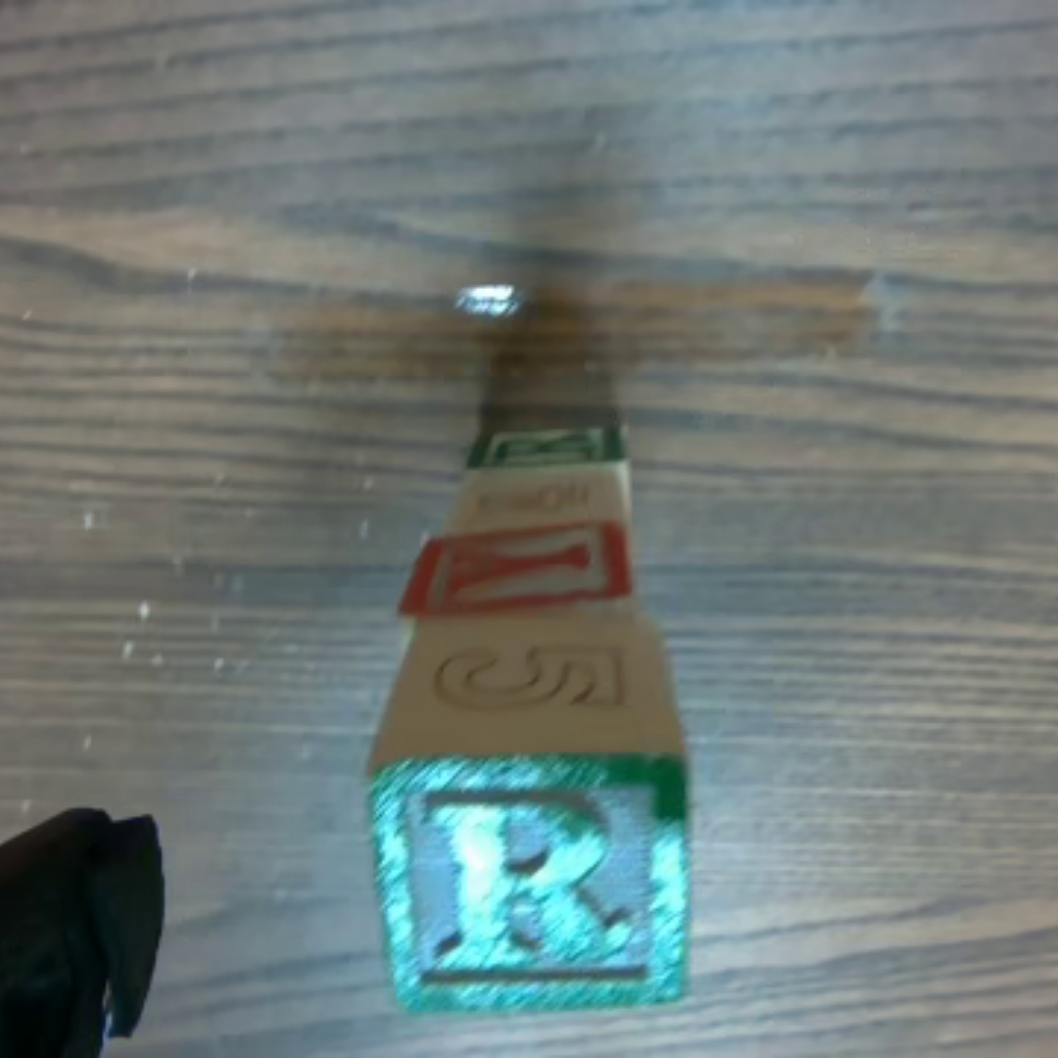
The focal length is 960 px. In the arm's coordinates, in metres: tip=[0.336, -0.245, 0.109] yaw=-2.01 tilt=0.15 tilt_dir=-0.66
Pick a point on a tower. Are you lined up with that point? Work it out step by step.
Tower: at (524, 706)
Spot straight below the gripper: (580, 870)
Offset right in the picture ≈ -0.006 m
Offset up in the picture ≈ 0.015 m
Picture right, in the arm's axes = (cos(yaw), sin(yaw)) = (cos(-2.01), sin(-2.01)) = (-0.425, -0.905)
Picture up, in the arm's axes = (-sin(yaw), cos(yaw)) = (0.905, -0.425)
Move = offset right × picture right + offset up × picture up = -0.006 × (-0.425, -0.905) + 0.015 × (0.905, -0.425) = (0.016, -0.001) m
Goal = tip + move = (0.336, -0.245) + (0.016, -0.001) = (0.352, -0.246) m
Distance to move = √(0.016² + (-0.001)²) = 0.016 m
Lined up (within 0.02 m)? 0.016 < 0.02, so yes
